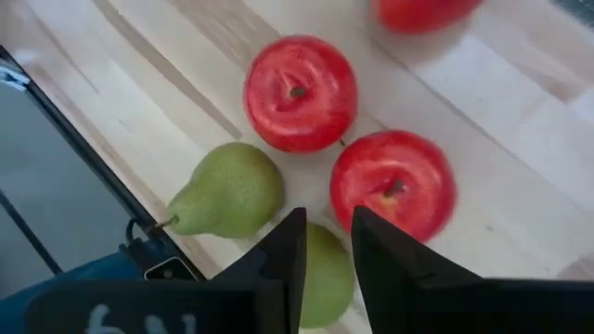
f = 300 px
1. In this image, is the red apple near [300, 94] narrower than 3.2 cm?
nope
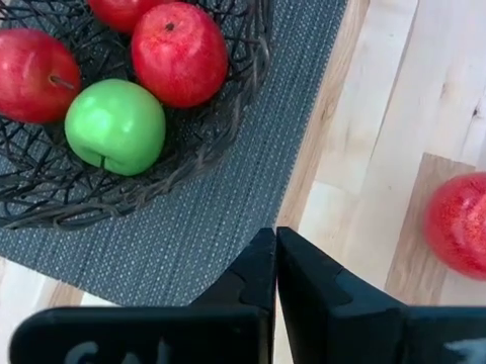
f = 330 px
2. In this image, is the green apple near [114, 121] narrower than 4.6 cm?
nope
